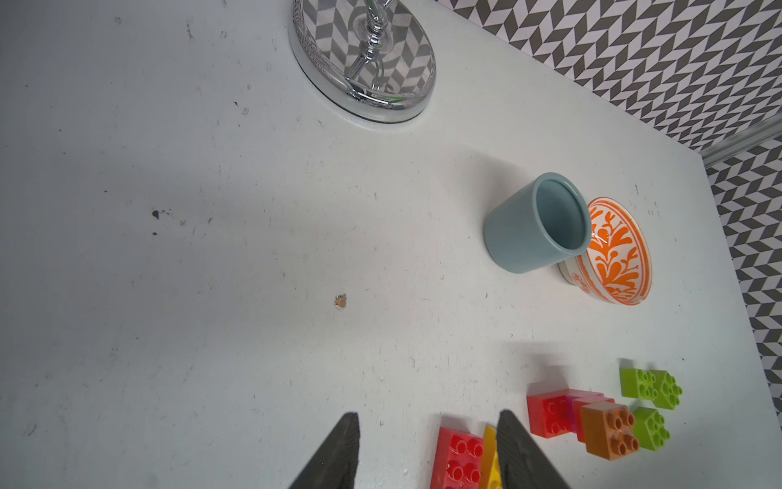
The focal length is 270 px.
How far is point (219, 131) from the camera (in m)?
0.21
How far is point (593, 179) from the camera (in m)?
0.42
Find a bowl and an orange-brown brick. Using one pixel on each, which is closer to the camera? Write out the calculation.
Bowl: at (609, 270), depth ≈ 34.5 cm
Orange-brown brick: at (607, 418), depth ≈ 21.3 cm
Compare the depths: 21.3 < 34.5
Answer: orange-brown brick
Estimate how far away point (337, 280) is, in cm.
22.5
